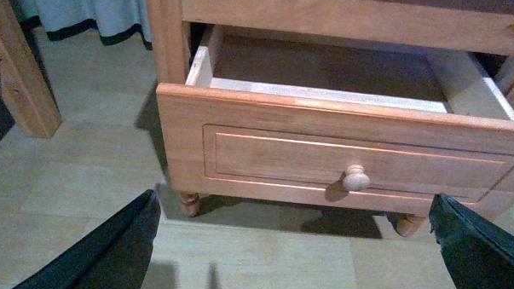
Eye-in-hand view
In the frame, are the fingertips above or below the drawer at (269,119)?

below

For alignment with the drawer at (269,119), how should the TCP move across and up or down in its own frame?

left: 0.3 cm, down: 7.2 cm

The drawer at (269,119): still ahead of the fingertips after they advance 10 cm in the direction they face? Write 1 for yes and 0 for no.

1

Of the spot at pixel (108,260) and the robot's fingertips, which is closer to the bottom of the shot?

the spot at pixel (108,260)

